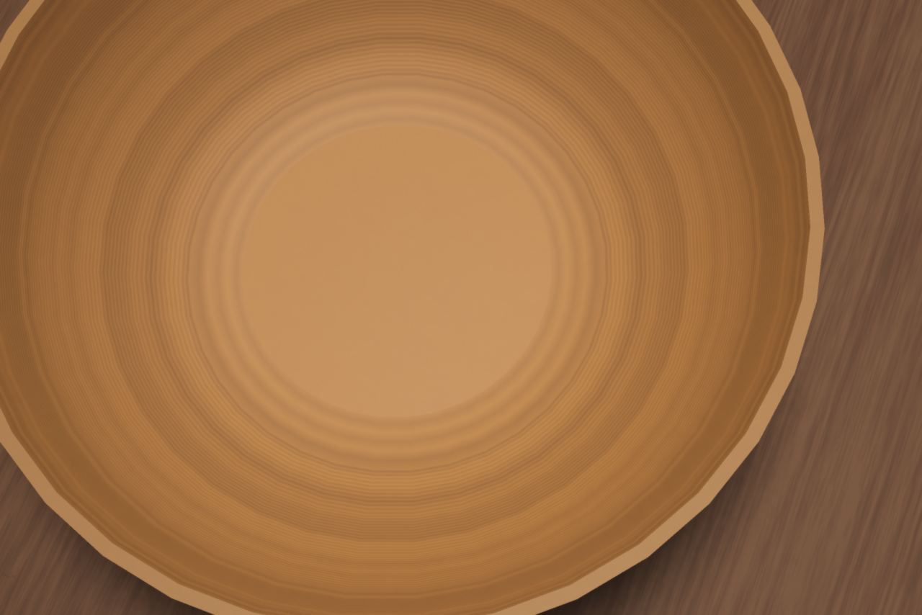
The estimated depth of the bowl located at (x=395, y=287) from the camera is 333 millimetres.
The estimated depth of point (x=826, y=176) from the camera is 344 millimetres.
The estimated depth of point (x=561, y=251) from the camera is 335 millimetres.
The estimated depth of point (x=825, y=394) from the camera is 328 millimetres.
